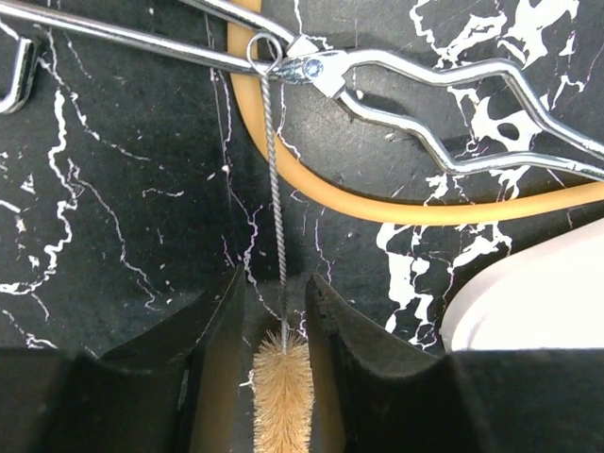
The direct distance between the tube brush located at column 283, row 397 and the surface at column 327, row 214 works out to 80 millimetres.
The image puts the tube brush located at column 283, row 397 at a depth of 168 millimetres.
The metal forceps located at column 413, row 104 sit 131 millimetres from the camera.
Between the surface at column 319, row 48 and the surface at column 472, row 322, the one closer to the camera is the surface at column 319, row 48.
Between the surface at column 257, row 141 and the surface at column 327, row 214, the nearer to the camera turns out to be the surface at column 257, row 141.
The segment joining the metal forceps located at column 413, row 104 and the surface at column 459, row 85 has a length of 15 millimetres.
